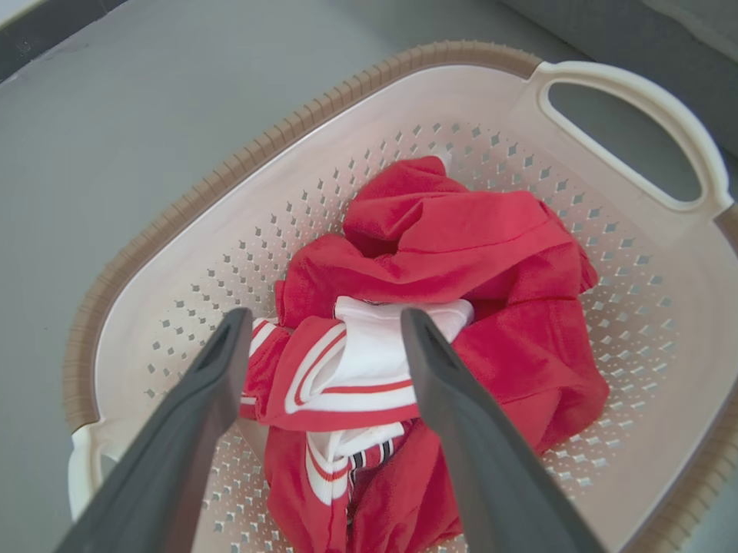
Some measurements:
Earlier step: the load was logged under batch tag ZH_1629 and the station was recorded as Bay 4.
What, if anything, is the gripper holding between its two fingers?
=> The gripper does not appear to be holding anything.
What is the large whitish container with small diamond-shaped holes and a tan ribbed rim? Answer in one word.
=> Basket
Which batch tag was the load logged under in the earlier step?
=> The load was logged under batch tag ZH_1629.
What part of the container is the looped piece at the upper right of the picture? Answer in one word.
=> Handle
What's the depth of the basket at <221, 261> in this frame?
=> roughly 239mm
